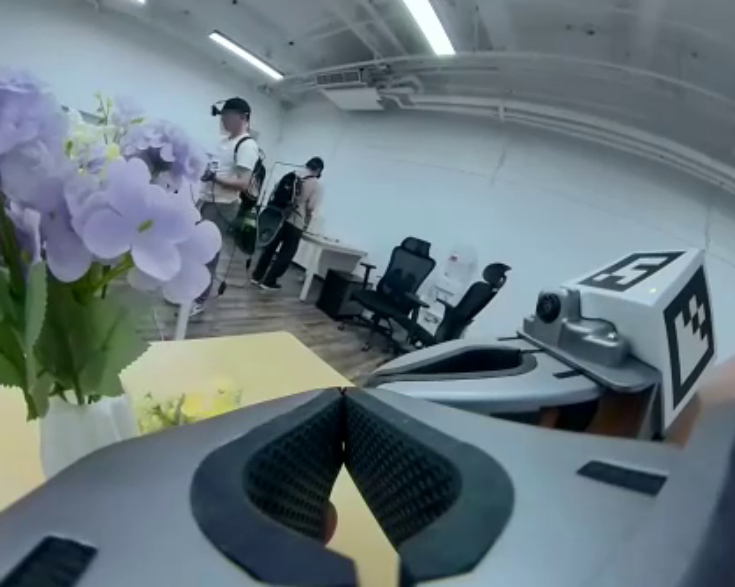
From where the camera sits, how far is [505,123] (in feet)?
10.266

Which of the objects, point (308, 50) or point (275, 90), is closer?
point (308, 50)

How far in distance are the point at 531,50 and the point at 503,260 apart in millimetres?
2764

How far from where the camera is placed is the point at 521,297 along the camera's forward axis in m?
3.131

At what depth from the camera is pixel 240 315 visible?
2.399 m

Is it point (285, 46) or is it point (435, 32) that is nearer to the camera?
point (435, 32)

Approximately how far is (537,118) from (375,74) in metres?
2.402

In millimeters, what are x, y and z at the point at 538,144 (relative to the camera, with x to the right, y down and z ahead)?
(2334, -1886, 2945)

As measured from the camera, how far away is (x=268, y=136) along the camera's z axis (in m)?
5.187

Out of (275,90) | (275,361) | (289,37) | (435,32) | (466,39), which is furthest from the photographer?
(275,90)

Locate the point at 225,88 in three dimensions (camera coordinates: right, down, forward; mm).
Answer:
(-2770, -4056, 3934)

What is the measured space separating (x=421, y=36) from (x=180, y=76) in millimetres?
4242

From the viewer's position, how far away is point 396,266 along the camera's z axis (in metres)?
3.294

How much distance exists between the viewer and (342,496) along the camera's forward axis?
0.404 metres

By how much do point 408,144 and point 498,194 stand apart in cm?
162.8

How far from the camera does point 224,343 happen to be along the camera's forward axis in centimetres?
61.1

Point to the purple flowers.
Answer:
(41,190)

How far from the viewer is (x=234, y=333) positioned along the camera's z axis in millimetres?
2080
